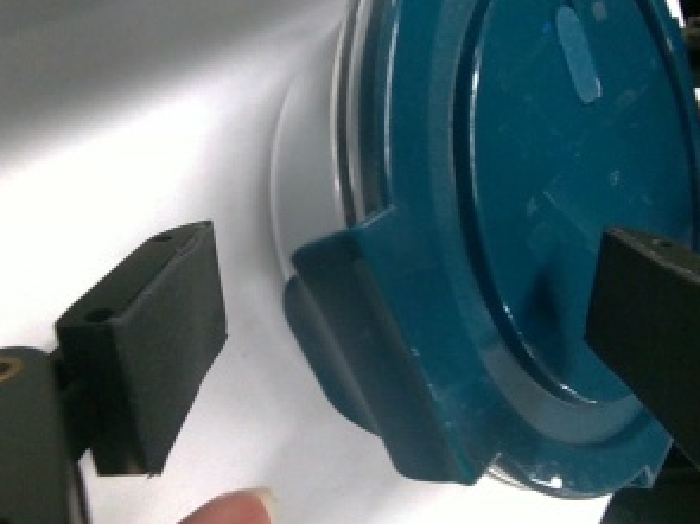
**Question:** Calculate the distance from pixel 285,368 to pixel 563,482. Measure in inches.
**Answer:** 3.0 in

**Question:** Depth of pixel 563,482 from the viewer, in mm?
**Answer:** 104 mm

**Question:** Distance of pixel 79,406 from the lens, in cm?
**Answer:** 6.8 cm

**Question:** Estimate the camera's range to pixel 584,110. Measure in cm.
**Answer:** 11.6 cm

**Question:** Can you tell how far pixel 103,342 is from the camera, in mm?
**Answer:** 68 mm

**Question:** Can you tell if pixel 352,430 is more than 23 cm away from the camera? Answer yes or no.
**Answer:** No

